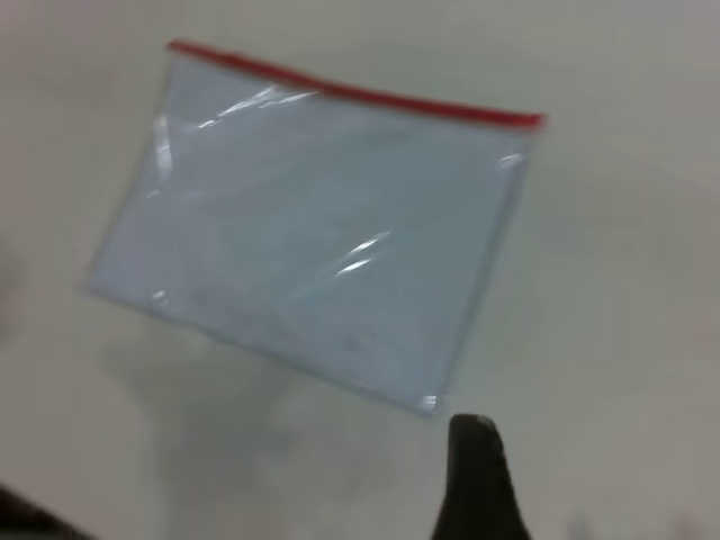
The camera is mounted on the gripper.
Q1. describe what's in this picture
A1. A clear plastic pouch with a red strip along its top edge lies on a pale surface, with a dark gripper finger tip poking in from the bottom.

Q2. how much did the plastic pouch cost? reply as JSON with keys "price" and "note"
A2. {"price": null, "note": "can't tell the price from the photo"}

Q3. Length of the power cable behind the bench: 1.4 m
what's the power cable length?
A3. The power cable is 1.4 m long.

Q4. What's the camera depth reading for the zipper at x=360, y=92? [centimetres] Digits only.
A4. 55.1

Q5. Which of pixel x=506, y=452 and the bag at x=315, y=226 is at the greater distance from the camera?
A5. bag at x=315, y=226

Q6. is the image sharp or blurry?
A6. It's blurry, with soft edges throughout.

